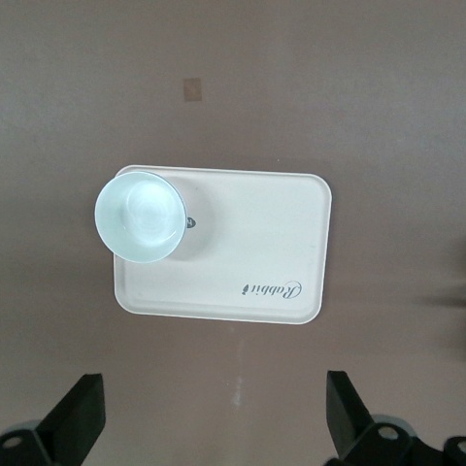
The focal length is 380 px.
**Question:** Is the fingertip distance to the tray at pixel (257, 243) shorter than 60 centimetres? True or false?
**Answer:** true

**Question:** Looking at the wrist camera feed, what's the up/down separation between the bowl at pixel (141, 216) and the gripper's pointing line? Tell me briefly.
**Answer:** Around 5.8 centimetres up, I think.

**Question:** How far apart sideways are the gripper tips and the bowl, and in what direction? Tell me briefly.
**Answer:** 13.0 centimetres left, approximately.

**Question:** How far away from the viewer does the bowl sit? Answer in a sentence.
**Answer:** It's 52.9 centimetres away.

